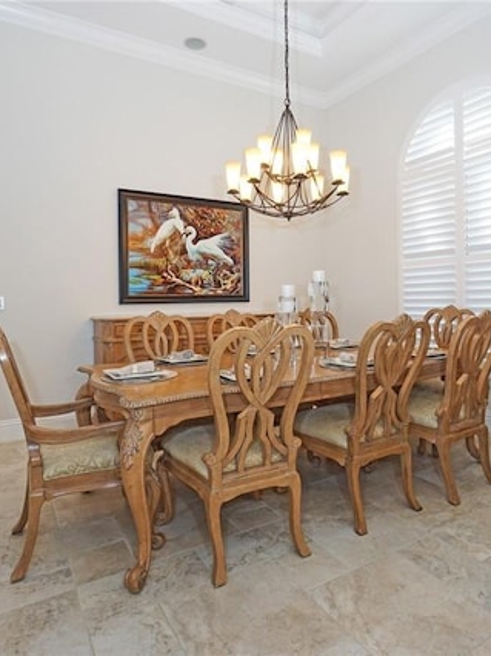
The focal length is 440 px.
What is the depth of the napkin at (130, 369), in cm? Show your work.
Edges: (104, 375), (156, 366)
Actual size: about 26.8 cm
Size in the image = sqrt((156 - 104)^2 + (375 - 366)^2) = 53 px
Distance = focal length * actual size / size in the image = 440 * 26.8 / 53 = 222.5 cm
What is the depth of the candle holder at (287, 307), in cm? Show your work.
Edges: (288, 284), (285, 325)
Actual size: about 24.9 cm
Size in the image = sqrt((288 - 285)^2 + (325 - 284)^2) = 41 px
Distance = focal length * actual size / size in the image = 440 * 24.9 / 41 = 267.2 cm
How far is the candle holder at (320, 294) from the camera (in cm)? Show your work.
Edges: (318, 281), (319, 312)
Actual size: about 20.7 cm
Size in the image = sqrt((319 - 318)^2 + (312 - 281)^2) = 31 px
Distance = focal length * actual size / size in the image = 440 * 20.7 / 31 = 293.8 cm
